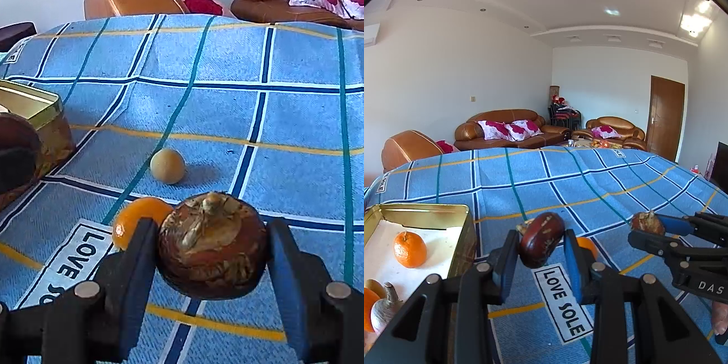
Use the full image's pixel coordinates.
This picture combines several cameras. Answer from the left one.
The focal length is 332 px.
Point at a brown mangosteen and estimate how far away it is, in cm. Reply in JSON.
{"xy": [211, 247], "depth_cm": 10.1}
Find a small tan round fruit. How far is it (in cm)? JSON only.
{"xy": [167, 165], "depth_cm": 23.6}
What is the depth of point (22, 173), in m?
0.134
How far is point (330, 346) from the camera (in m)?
0.061
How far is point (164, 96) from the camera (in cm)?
33.7
